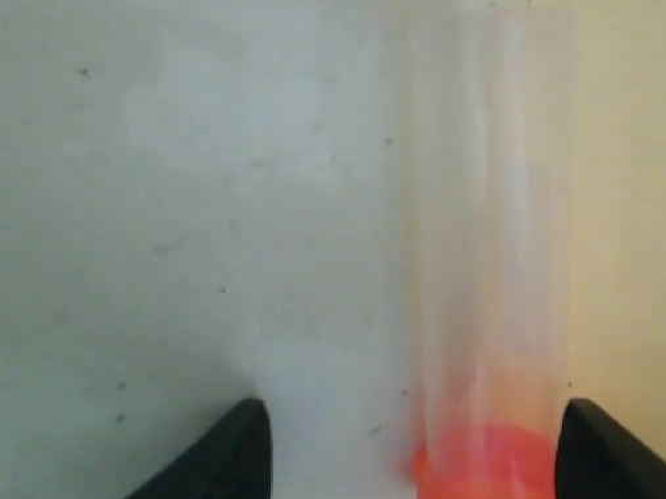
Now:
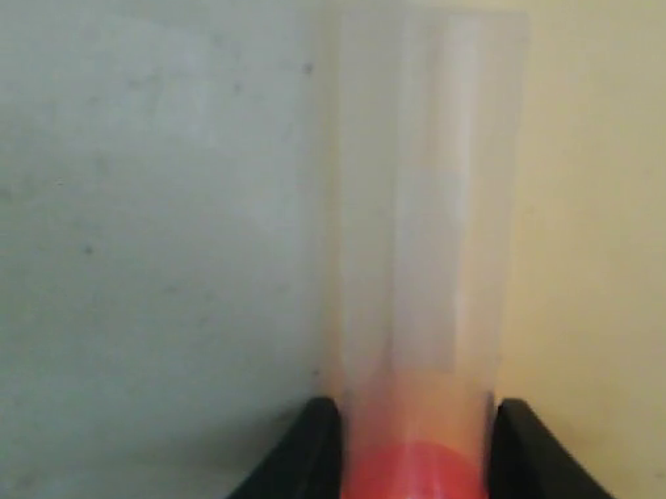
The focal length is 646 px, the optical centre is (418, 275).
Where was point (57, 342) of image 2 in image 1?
[163, 374]
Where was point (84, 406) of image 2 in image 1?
[183, 429]
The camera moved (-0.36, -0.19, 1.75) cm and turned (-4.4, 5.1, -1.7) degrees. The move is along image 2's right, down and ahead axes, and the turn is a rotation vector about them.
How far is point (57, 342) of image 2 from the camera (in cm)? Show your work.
Same point in image 1: (163, 374)
Lens distortion: small
With the camera's turn undone = (163, 374) rotated by (4.4, -5.1, 1.7) degrees = (94, 318)
Shift in x = 94 − 57 = 37 px
Pixels from centre = 94 − 418 = -324 px
Depth = (focal length × move right − pixels from centre × move ahead) / shift = (646 × (-0.36) − (-324) × 1.75) / 37 = (-232.56 − (-567)) / 37 = 334.44 / 37 = 9.0 cm
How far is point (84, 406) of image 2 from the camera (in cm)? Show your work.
Same point in image 1: (183, 429)
Lens distortion: small
With the camera's turn undone = (183, 429) rotated by (4.4, -5.1, 1.7) degrees = (116, 374)
Shift in x = 116 − 84 = 32 px
Pixels from centre = 116 − 418 = -302 px
Depth = (focal length × move right − pixels from centre × move ahead) / shift = (646 × (-0.36) − (-302) × 1.75) / 32 = (-232.56 − (-528.5)) / 32 = 295.94 / 32 = 9.2 cm
